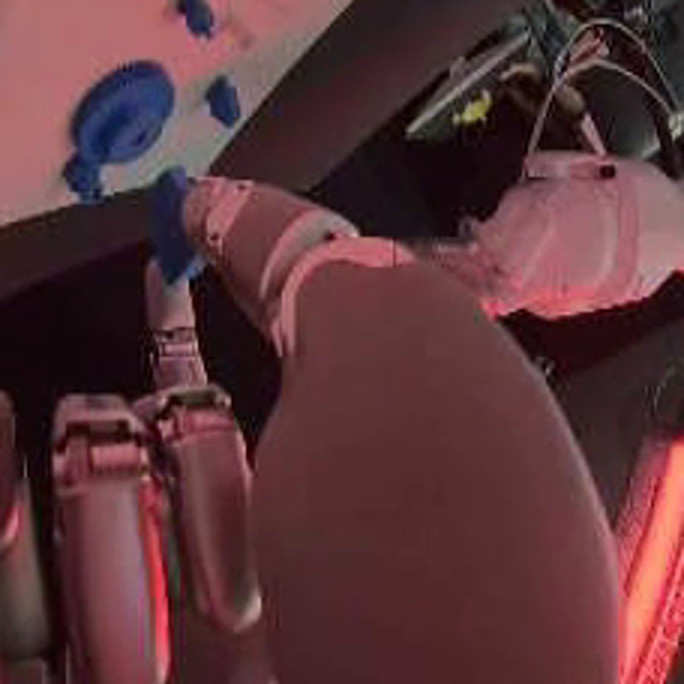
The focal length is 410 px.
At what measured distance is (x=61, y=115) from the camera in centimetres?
15.8

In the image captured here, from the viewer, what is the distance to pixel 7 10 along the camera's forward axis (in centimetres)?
9.0

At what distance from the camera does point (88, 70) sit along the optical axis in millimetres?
149

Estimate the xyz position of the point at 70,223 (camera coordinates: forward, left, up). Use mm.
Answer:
(266, 211, 78)

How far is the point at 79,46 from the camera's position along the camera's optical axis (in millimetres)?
133

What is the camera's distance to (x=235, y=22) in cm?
19.9

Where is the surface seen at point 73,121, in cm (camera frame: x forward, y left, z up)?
(16.9, 13.6, 9.5)

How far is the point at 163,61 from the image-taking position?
0.185 m

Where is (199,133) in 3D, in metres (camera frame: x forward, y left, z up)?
(0.287, 0.107, 0.132)

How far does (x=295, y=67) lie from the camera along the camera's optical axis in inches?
11.80

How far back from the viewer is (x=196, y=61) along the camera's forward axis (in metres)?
0.206

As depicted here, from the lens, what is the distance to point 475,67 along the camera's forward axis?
4.643ft

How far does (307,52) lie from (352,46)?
6.1 cm
